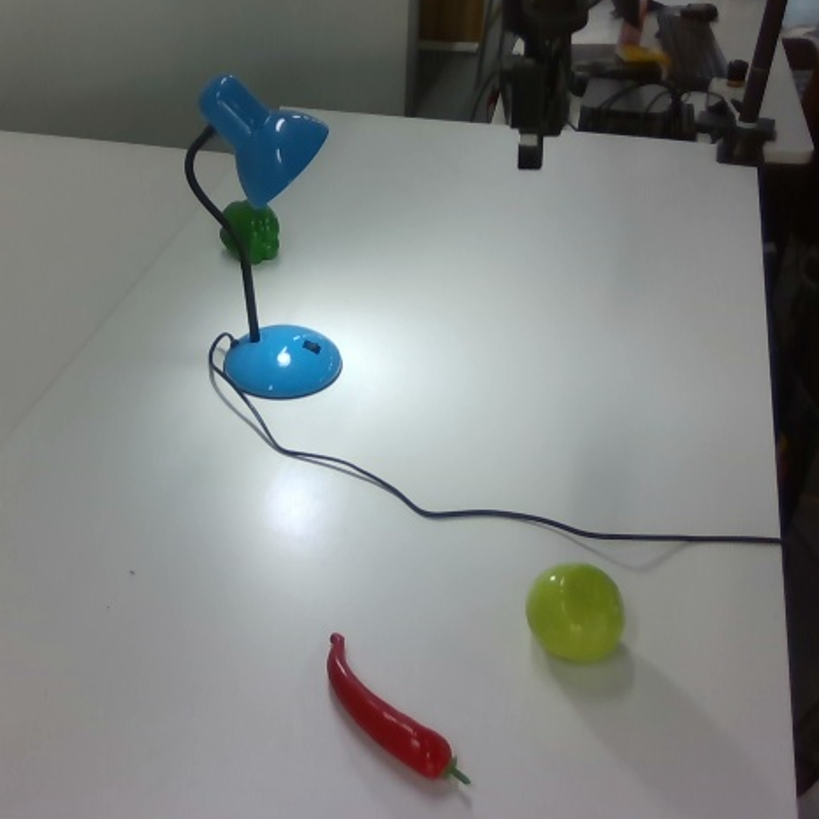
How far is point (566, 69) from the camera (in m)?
0.993
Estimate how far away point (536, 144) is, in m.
0.964
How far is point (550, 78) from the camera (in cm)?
95.4
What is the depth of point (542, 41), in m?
0.933
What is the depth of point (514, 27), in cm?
94.2
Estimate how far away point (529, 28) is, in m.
0.932
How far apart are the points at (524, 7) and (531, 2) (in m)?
0.008
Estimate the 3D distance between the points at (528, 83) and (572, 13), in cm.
7.1
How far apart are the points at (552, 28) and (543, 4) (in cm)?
2.2
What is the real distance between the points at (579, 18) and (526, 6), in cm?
4.8
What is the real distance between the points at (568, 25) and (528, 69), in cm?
5.4
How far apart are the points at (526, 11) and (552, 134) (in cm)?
15.8
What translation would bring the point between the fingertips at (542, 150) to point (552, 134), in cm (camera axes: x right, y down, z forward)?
1.8, -2.3, 3.2
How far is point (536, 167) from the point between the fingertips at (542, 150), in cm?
5.0
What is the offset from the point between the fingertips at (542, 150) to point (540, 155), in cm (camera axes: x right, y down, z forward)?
-1.3, 1.6, -4.8
